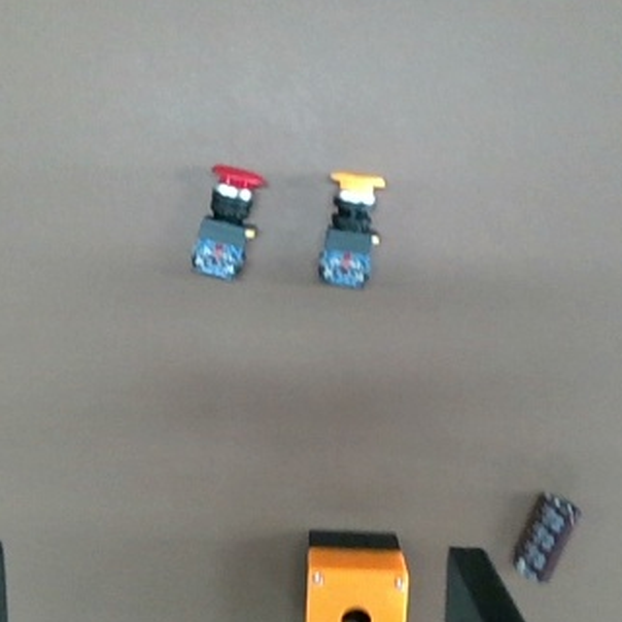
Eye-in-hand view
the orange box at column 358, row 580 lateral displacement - Right 3 inches
